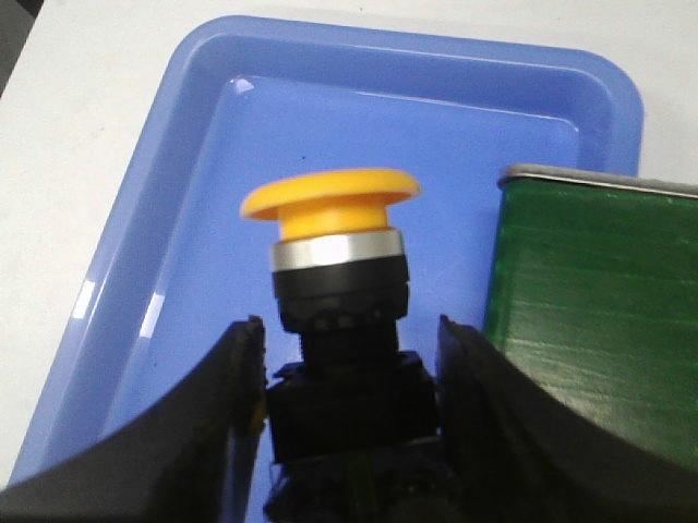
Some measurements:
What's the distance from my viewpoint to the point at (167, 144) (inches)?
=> 11.9 in.
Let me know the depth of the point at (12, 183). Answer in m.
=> 0.351 m.
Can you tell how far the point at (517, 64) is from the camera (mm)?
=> 274 mm.
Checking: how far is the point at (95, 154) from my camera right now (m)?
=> 0.344 m.
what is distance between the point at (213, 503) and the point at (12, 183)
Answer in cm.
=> 34.4 cm.
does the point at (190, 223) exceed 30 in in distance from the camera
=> No.
